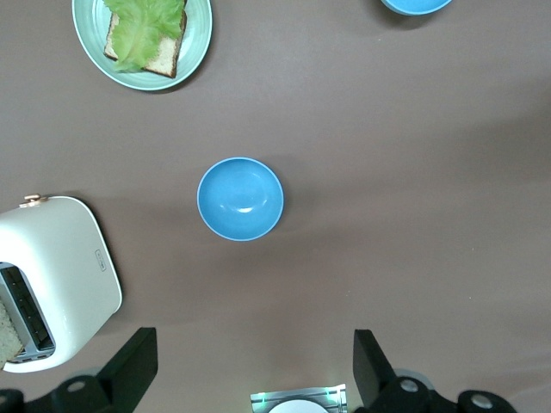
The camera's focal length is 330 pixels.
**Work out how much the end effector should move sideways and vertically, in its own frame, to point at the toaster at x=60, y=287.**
Left 290 mm; down 70 mm.

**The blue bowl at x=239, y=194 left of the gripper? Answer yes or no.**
Yes.

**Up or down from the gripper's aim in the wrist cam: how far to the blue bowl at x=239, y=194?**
Up 54 mm.

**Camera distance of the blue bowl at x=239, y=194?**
558 mm.

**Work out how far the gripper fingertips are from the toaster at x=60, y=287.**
414 mm.

